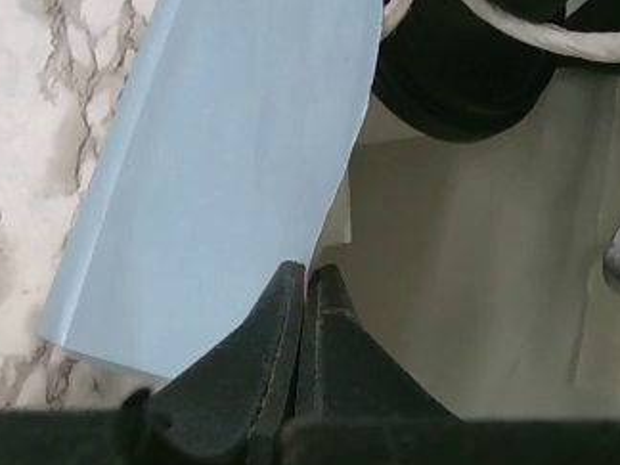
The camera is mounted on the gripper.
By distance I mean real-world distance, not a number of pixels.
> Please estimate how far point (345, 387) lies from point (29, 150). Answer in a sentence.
Point (29, 150) lies at a distance from point (345, 387) of about 0.395 meters.
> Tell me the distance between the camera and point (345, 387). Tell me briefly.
The distance between the lens and point (345, 387) is 0.086 meters.
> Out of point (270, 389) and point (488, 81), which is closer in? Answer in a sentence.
When point (270, 389) and point (488, 81) are compared by distance to the camera, the closer is point (270, 389).
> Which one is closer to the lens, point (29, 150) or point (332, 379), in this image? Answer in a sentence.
In the depth comparison of point (29, 150) and point (332, 379), the closer one is point (332, 379).
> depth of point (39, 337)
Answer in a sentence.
In this image, the depth of point (39, 337) is roughly 0.413 meters.
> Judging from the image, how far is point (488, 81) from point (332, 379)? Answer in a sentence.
Measured point to point, point (488, 81) and point (332, 379) are 0.170 meters apart.
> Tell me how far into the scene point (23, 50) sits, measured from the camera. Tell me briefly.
The range from the camera to point (23, 50) is 0.454 meters.
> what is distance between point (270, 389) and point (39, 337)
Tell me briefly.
As the crow flies, point (270, 389) to point (39, 337) is 0.357 meters.
